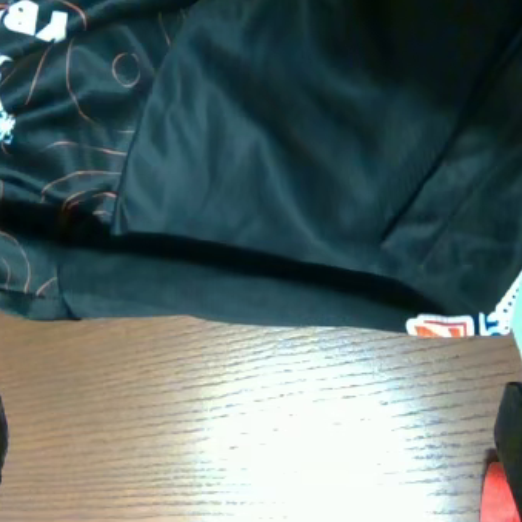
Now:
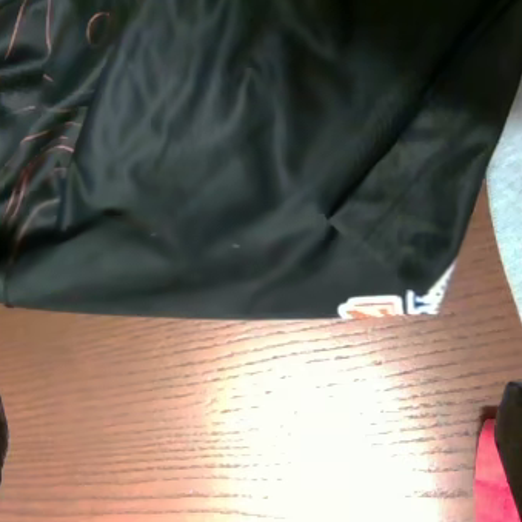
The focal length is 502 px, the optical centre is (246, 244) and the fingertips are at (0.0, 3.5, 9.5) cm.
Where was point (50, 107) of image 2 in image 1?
[79, 144]
